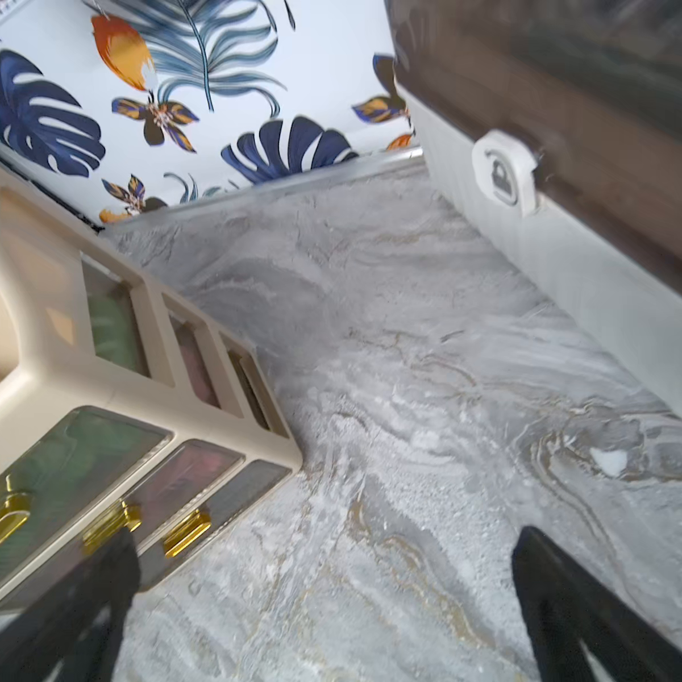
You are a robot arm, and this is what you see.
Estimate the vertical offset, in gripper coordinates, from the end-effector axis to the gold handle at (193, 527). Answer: Down by 0.189 m.
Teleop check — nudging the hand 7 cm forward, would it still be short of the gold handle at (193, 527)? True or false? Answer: True.
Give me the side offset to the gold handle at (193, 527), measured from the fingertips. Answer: Left by 0.116 m.
